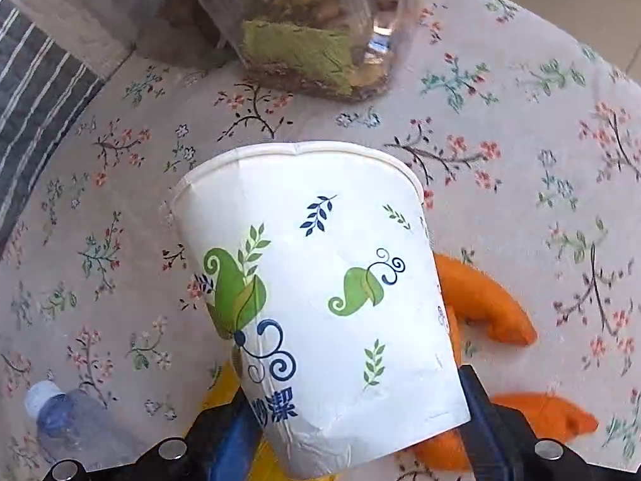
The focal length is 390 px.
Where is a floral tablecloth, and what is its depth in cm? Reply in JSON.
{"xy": [616, 220], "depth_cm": 17.4}
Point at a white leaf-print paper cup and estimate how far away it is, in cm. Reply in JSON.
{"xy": [317, 302], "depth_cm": 8.5}
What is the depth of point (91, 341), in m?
0.207
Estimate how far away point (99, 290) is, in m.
0.209
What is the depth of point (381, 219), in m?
0.094
